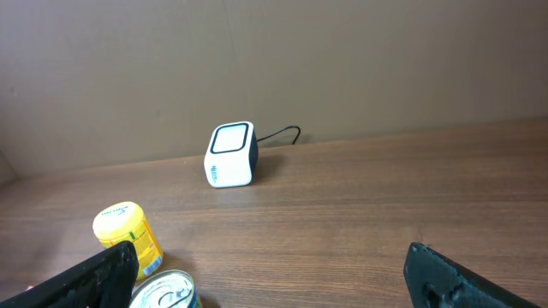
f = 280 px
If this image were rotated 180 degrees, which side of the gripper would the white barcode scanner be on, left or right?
right

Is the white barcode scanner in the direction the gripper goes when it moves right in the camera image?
no

